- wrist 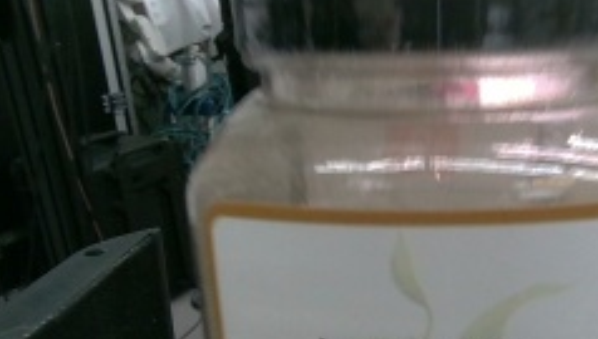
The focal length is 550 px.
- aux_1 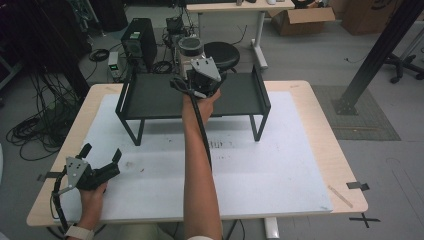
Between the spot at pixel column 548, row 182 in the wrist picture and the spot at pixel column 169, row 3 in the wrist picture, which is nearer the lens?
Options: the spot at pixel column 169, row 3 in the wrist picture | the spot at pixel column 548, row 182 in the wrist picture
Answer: the spot at pixel column 548, row 182 in the wrist picture
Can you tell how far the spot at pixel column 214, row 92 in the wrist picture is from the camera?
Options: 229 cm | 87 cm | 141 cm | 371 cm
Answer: 229 cm
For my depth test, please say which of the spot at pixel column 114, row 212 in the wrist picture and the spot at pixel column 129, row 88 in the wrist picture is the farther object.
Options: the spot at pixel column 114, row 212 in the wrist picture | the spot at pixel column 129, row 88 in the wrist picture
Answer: the spot at pixel column 129, row 88 in the wrist picture
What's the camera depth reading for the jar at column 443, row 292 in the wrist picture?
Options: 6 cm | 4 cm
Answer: 6 cm
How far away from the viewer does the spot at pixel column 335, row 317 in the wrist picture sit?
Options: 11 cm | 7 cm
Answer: 7 cm
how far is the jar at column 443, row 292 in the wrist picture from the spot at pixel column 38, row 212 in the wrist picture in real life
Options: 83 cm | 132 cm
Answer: 132 cm
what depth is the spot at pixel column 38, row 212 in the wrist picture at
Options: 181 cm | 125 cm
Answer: 125 cm
